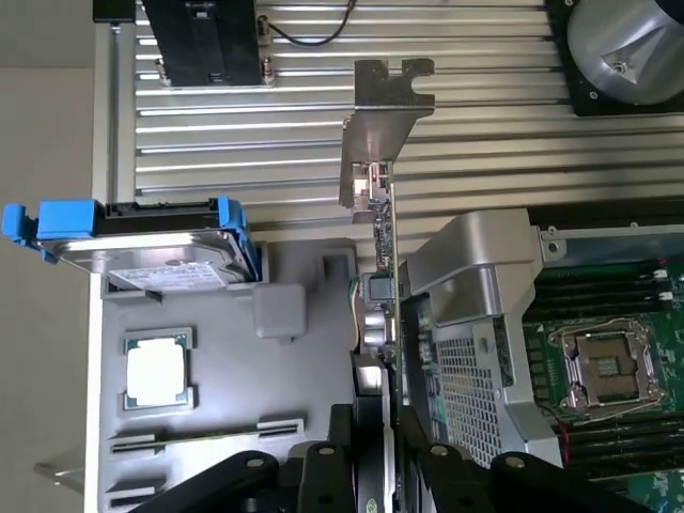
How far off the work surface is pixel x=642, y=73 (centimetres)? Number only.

4.4

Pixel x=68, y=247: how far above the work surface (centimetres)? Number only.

14.9

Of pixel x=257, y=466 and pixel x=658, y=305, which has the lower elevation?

pixel x=658, y=305

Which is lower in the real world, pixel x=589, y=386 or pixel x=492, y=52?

pixel x=492, y=52

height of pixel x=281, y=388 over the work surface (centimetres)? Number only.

0.0

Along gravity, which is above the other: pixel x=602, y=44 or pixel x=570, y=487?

pixel x=570, y=487

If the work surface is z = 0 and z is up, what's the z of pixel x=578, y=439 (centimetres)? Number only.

2.4

